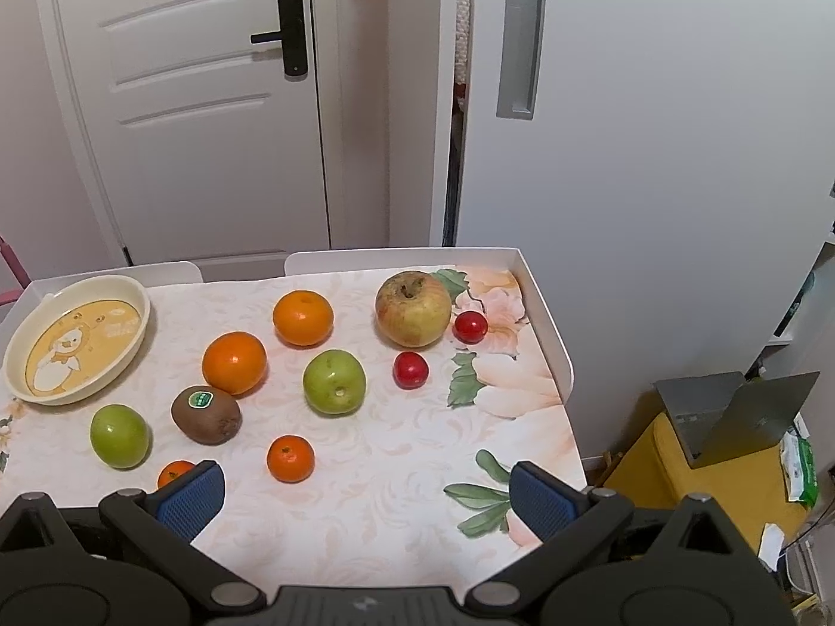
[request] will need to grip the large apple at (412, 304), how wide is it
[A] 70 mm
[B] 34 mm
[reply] A
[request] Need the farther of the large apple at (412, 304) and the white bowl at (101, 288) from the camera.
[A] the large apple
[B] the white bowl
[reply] B
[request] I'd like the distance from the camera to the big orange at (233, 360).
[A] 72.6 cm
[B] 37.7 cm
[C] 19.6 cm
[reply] B
